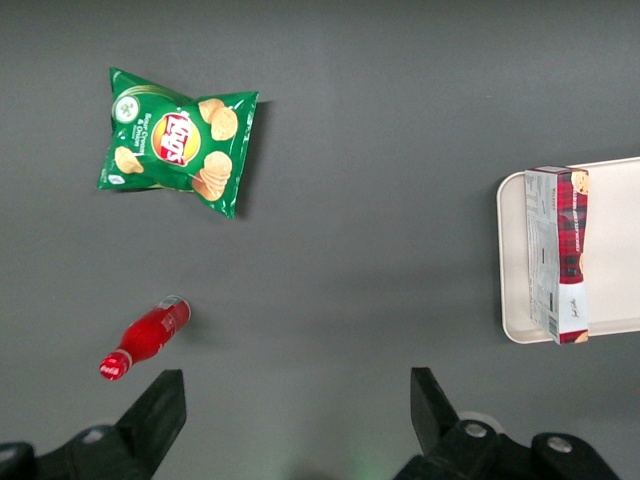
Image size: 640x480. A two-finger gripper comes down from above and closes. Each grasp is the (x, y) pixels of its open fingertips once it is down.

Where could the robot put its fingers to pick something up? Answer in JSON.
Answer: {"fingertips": [[119, 334], [129, 381]]}

